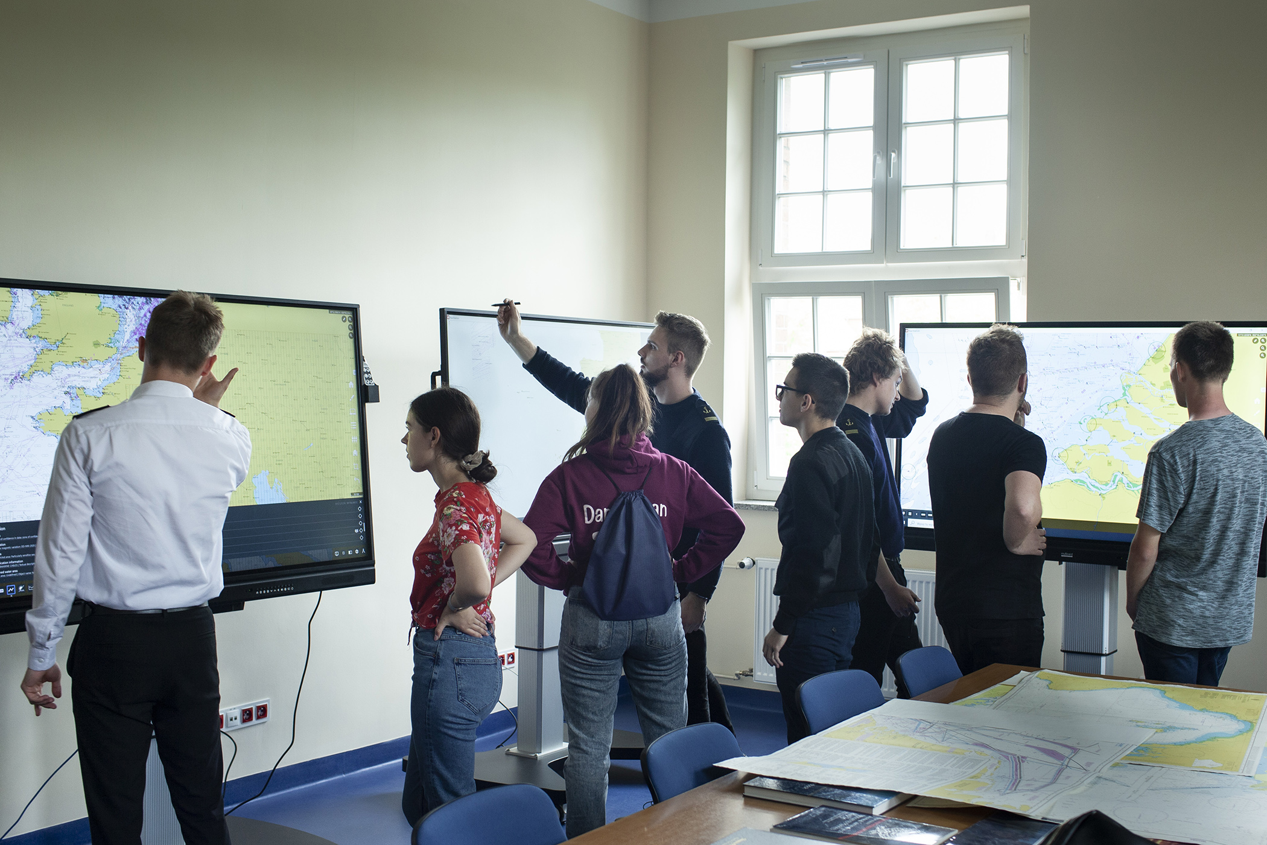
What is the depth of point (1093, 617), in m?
3.65
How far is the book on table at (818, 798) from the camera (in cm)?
171.4
